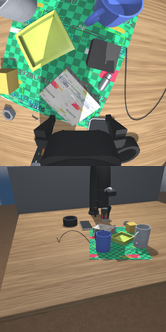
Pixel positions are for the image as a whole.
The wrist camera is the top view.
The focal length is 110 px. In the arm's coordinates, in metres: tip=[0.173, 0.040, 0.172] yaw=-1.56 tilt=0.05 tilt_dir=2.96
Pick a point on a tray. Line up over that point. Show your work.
Tray: pixel (44, 41)
Where the gripper would land: (80, 96)
Error right in the picture ~ -0.081 m
Error up in the picture ~ 0.120 m
Picture right, in the arm's axes = (cos(yaw), sin(yaw)) = (cos(-1.56), sin(-1.56)) = (0.011, -1.000)
Picture up, in the arm's axes = (-sin(yaw), cos(yaw)) = (1.000, 0.011)
Move = error right * picture right + error up * picture up = -0.081 * (0.011, -1.000) + 0.120 * (1.000, 0.011) = (0.119, 0.082) m
New position = tip + move = (0.173, 0.040) + (0.119, 0.082) = (0.292, 0.122) m
Length of the move = sqrt(0.119**2 + 0.082**2) = 0.145 m
Lined up before the move (within 0.02 m)? 0.145 >= 0.02, so no
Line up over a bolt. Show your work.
Bolt: pixel (35, 118)
Where the gripper would land: (80, 96)
Error right in the picture ~ -0.132 m
Error up in the picture ~ -0.089 m
Picture right, in the arm's axes = (cos(yaw), sin(yaw)) = (cos(-1.56), sin(-1.56)) = (0.011, -1.000)
Picture up, in the arm's axes = (-sin(yaw), cos(yaw)) = (1.000, 0.011)
Move = error right * picture right + error up * picture up = -0.132 * (0.011, -1.000) + (-0.089) * (1.000, 0.011) = (-0.090, 0.131) m
New position = tip + move = (0.173, 0.040) + (-0.090, 0.131) = (0.083, 0.171) m
Length of the move = sqrt((-0.090)**2 + 0.131**2) = 0.159 m
Lined up before the move (within 0.02 m)? 0.159 >= 0.02, so no
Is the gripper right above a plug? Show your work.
Plug: pixel (105, 82)
Where the gripper would land: (80, 96)
Error right in the picture ~ 0.055 m
Error up in the picture ~ 0.025 m
Picture right, in the arm's axes = (cos(yaw), sin(yaw)) = (cos(-1.56), sin(-1.56)) = (0.011, -1.000)
Picture up, in the arm's axes = (-sin(yaw), cos(yaw)) = (1.000, 0.011)
Move = error right * picture right + error up * picture up = 0.055 * (0.011, -1.000) + 0.025 * (1.000, 0.011) = (0.026, -0.055) m
New position = tip + move = (0.173, 0.040) + (0.026, -0.055) = (0.199, -0.015) m
Length of the move = sqrt(0.026**2 + (-0.055)**2) = 0.061 m
Lined up (within 0.02 m)? 0.061 >= 0.02, so no
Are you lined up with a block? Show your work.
Block: pixel (103, 55)
Where the gripper would land: (80, 96)
Error right in the picture ~ 0.042 m
Error up in the picture ~ 0.087 m
Picture right, in the arm's axes = (cos(yaw), sin(yaw)) = (cos(-1.56), sin(-1.56)) = (0.011, -1.000)
Picture up, in the arm's axes = (-sin(yaw), cos(yaw)) = (1.000, 0.011)
Move = error right * picture right + error up * picture up = 0.042 * (0.011, -1.000) + 0.087 * (1.000, 0.011) = (0.087, -0.041) m
New position = tip + move = (0.173, 0.040) + (0.087, -0.041) = (0.260, -0.001) m
Length of the move = sqrt(0.087**2 + (-0.041)**2) = 0.096 m
Lined up (within 0.02 m)? 0.096 >= 0.02, so no
